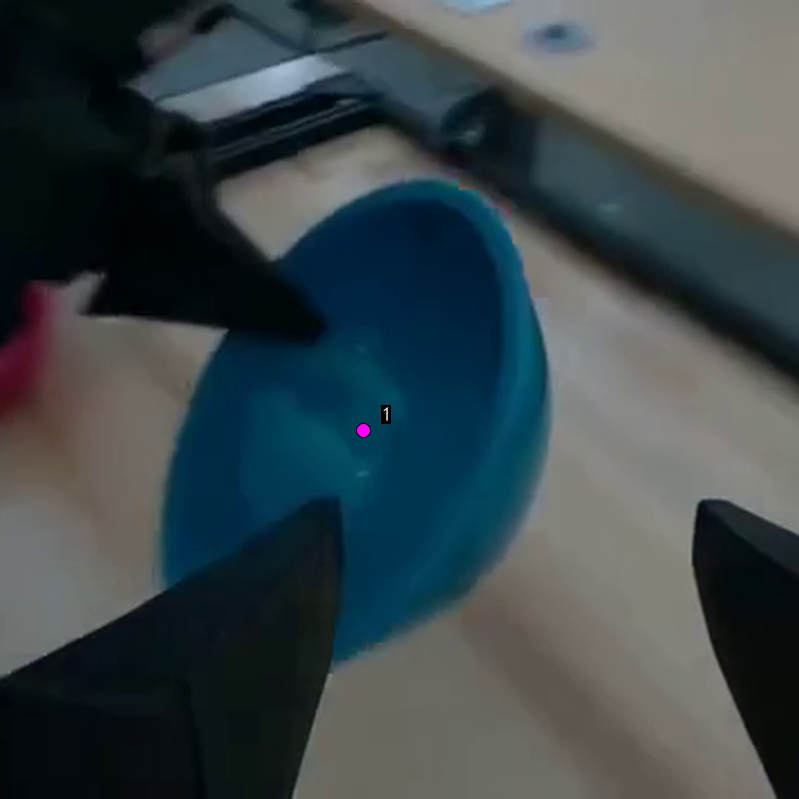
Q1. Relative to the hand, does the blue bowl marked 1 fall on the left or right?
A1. Left, no doubt.

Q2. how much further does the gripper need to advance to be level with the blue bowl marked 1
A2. The blue bowl marked 1 is 0.140 m ahead.

